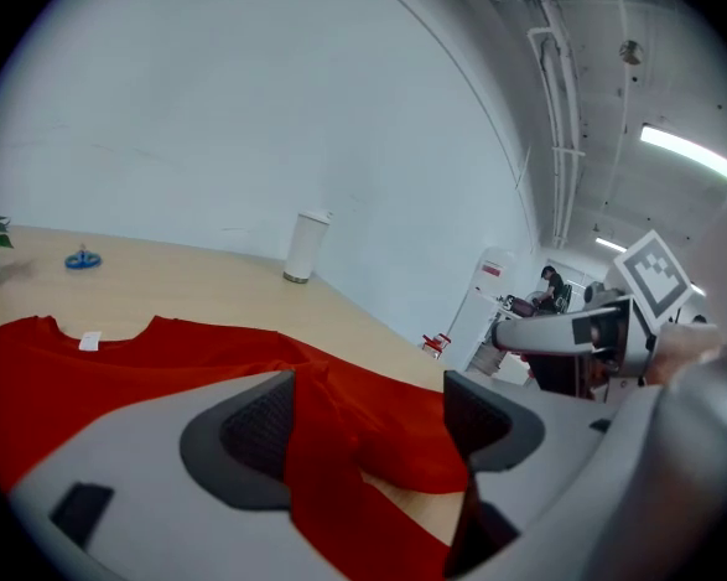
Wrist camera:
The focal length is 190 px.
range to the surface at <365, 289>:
35.8 inches
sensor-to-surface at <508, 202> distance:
60.3 inches
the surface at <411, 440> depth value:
5.7 inches
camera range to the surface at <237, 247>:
20.7 inches
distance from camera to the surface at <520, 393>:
2.6 inches
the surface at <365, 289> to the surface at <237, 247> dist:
22.8 inches
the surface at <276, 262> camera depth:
22.8 inches
